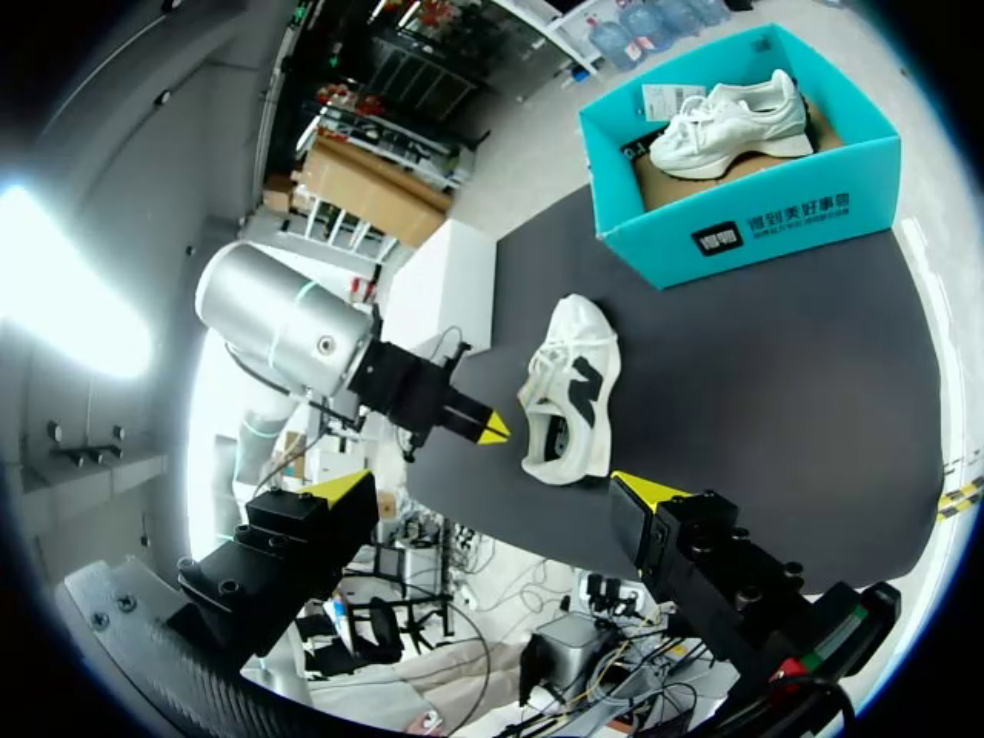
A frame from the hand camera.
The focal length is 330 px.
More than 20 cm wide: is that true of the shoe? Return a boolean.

false

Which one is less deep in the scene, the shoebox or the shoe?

the shoebox

